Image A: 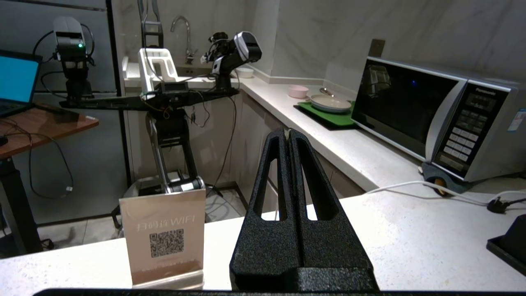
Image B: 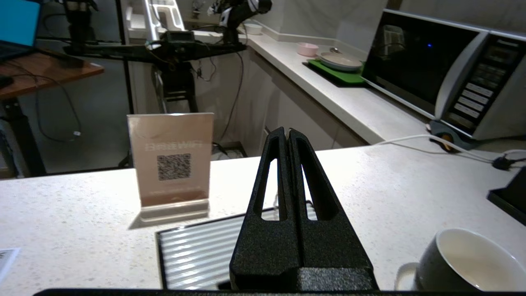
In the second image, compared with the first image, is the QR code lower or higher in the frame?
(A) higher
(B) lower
A
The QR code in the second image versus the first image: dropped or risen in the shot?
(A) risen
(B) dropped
A
